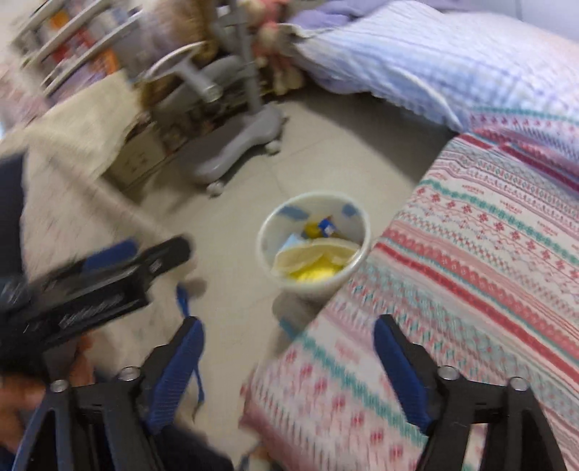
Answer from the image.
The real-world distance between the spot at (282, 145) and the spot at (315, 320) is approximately 1.04 metres.
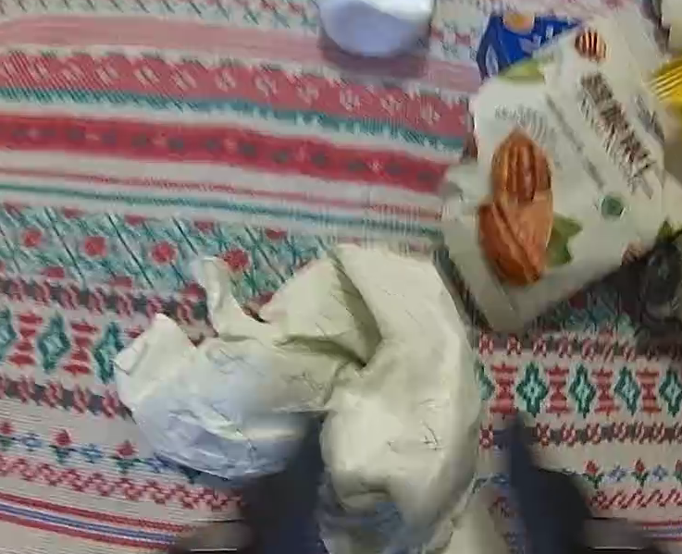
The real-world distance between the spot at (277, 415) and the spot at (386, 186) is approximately 0.09 metres.
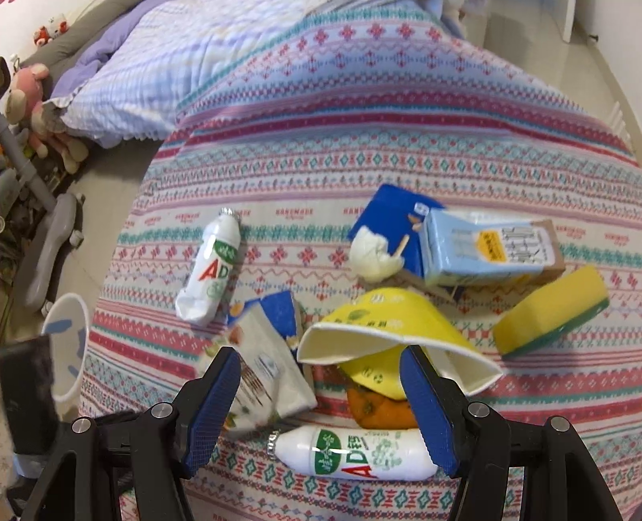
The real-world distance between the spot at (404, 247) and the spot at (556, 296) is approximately 0.13 metres.
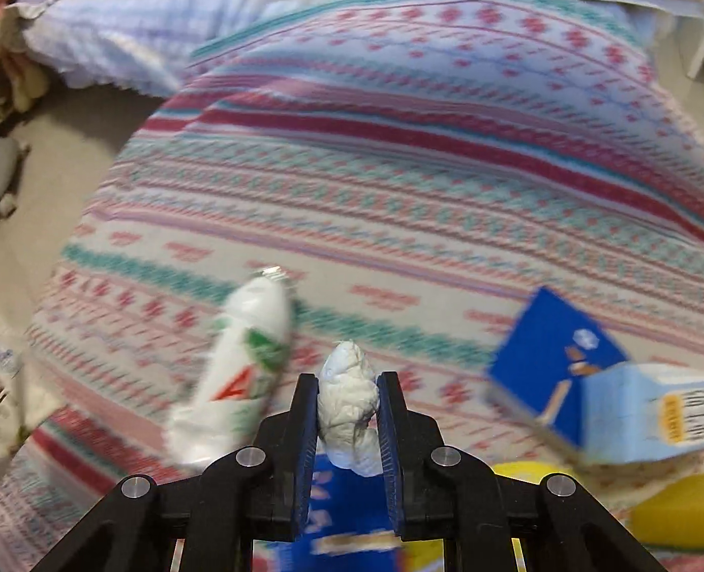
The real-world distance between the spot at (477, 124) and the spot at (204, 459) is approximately 0.28 metres.
